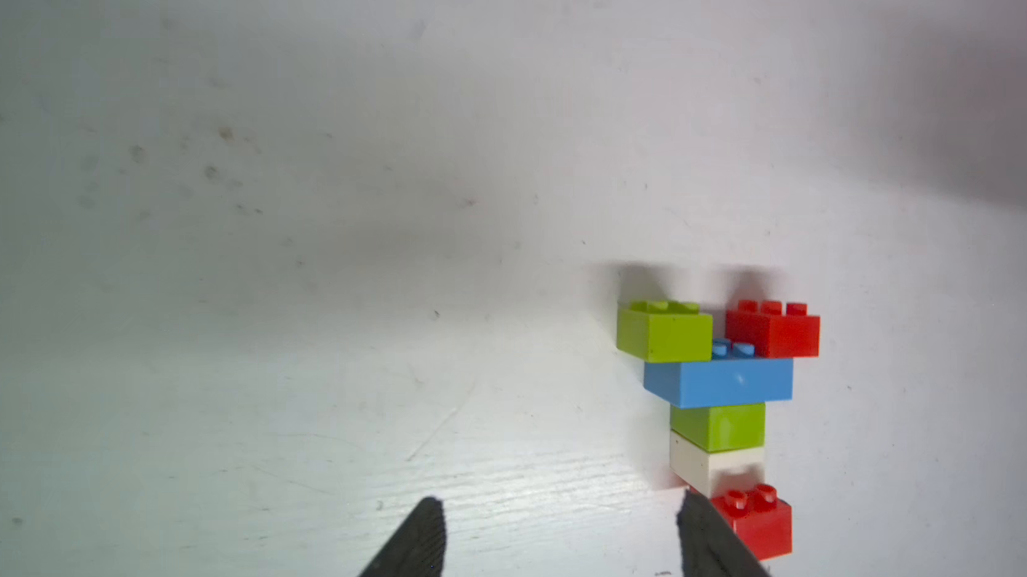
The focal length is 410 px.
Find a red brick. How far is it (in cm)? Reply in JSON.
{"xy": [760, 526], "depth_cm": 18.2}
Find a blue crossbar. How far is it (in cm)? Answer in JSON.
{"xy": [716, 381], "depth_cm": 18.0}
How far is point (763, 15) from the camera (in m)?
0.223
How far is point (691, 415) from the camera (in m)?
0.194
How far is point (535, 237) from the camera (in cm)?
18.8
